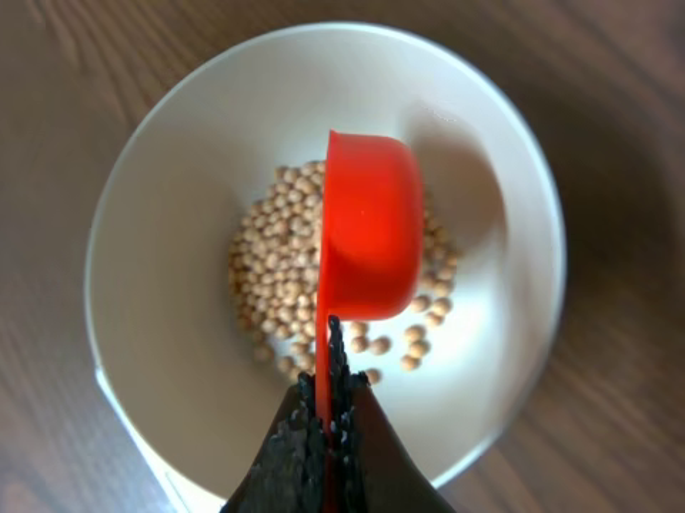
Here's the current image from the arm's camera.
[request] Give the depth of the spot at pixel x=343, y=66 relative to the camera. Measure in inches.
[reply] Approximately 6.9 in.
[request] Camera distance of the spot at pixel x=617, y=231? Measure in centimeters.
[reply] 22.4 cm.
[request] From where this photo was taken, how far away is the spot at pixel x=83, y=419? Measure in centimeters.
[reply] Close to 28.1 cm.
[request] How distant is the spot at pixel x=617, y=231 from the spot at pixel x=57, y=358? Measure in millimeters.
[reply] Close to 334 mm.
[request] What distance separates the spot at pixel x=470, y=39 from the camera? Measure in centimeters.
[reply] The spot at pixel x=470, y=39 sits about 25.9 cm away.
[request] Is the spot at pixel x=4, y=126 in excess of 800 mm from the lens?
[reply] no
